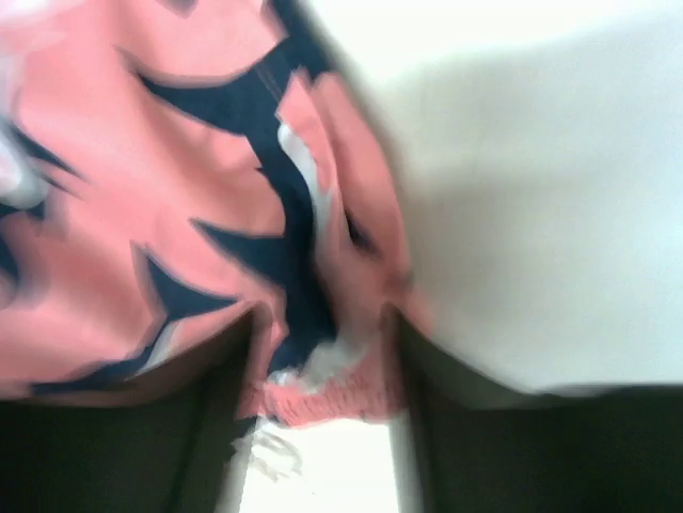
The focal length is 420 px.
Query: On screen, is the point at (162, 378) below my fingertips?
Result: yes
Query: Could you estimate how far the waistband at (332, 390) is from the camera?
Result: 17.8 centimeters
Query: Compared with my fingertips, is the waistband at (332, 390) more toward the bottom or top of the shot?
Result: bottom
